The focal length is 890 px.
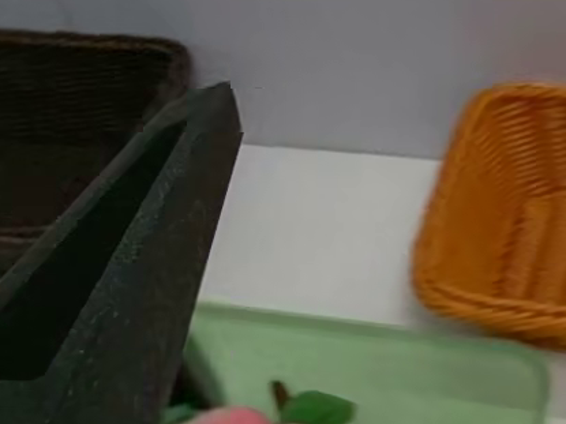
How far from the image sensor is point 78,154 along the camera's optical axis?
769 mm

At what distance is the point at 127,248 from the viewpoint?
0.303 feet

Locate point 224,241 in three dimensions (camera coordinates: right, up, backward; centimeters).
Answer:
(-3.9, -2.1, -67.8)

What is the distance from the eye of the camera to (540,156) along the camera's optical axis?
60.4cm

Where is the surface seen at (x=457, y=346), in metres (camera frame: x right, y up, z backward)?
(0.112, -0.087, -0.564)

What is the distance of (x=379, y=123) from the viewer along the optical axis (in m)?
0.685

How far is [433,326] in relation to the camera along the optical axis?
58.0cm

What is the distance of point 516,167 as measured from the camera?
2.010 ft

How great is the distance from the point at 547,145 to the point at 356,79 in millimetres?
153

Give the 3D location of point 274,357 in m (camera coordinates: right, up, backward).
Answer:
(-0.002, -0.094, -0.597)

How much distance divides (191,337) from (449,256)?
19.2 centimetres

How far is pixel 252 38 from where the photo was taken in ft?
2.185

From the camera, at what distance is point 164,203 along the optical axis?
0.098m

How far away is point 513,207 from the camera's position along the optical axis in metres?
0.612

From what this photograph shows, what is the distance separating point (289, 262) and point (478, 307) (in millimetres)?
195

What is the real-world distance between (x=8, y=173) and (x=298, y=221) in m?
0.247

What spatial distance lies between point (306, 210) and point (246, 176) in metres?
0.066

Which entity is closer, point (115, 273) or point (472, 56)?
point (115, 273)

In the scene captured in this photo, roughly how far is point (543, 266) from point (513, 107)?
0.364 ft
